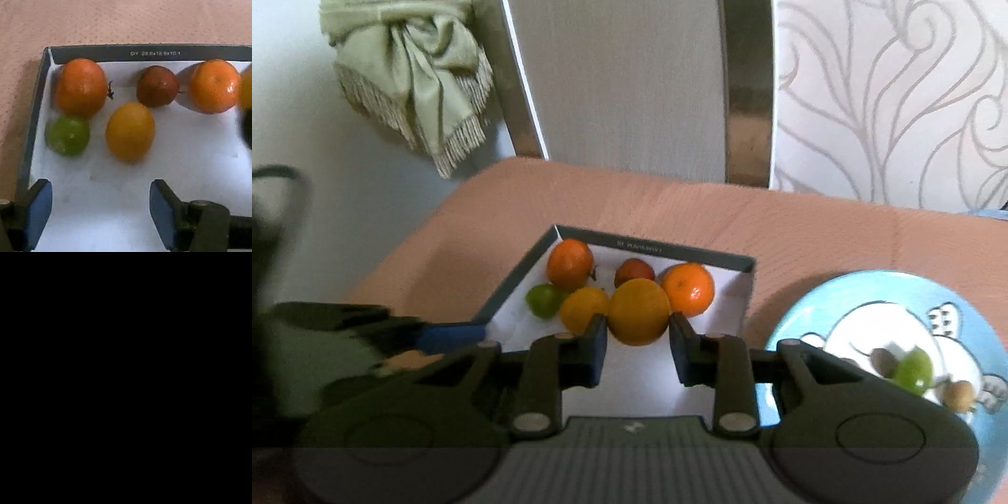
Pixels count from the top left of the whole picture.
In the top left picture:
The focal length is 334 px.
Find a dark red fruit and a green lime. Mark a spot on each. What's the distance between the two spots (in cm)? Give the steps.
Dark red fruit: at (155, 84), depth ≈ 23.5 cm
Green lime: at (67, 135), depth ≈ 21.4 cm
Offset across the image ≈ 6.9 cm
Depth offset = 23.5 - 21.4 = 2.1 cm
Total distance = √(offset across the image² + depth offset²) = √(6.9² + 2.1²) = 7.2 cm
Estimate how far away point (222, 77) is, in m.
0.228
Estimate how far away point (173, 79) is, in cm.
23.8
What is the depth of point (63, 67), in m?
0.234
